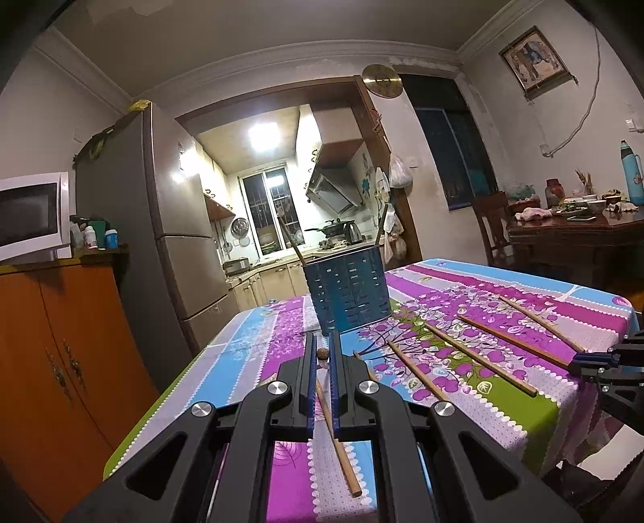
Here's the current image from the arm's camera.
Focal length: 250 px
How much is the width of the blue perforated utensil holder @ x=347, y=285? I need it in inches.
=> approximately 5.7 inches
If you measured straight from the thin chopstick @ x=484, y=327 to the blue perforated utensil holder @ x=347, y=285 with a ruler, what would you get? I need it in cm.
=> approximately 25.0 centimetres
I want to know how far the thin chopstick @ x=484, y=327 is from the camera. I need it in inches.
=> approximately 12.0 inches
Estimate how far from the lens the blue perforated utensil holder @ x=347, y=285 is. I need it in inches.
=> approximately 17.8 inches
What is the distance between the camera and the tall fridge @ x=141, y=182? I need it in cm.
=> approximately 82.0 centimetres
